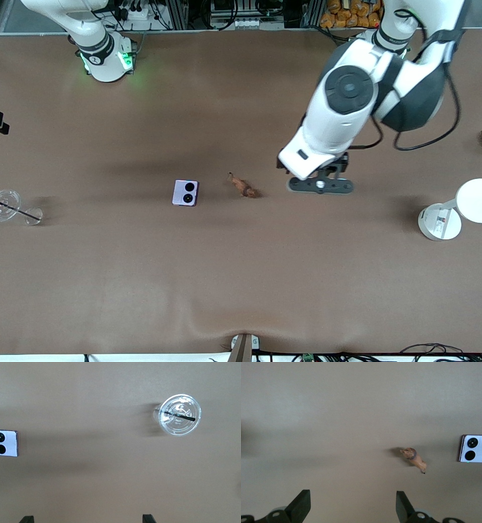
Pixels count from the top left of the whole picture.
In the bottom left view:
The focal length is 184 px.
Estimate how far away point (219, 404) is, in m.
0.550
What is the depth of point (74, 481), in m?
0.634
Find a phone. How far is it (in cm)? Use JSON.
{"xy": [6, 442], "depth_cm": 59.7}
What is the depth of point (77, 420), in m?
0.587
